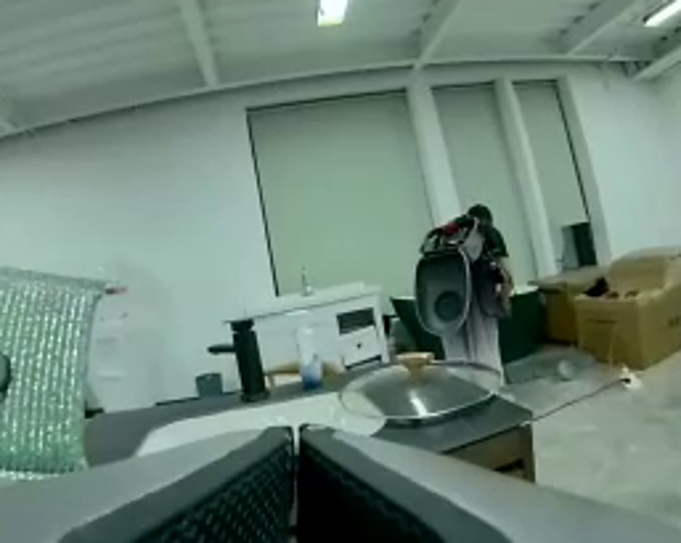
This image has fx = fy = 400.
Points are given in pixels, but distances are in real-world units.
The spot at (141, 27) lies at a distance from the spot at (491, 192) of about 11.3ft.
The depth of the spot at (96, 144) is 10.1ft.
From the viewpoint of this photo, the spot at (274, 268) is 11.3ft away.
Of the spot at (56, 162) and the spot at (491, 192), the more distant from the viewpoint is the spot at (491, 192).
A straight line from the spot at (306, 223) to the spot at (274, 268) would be 1.6ft long.
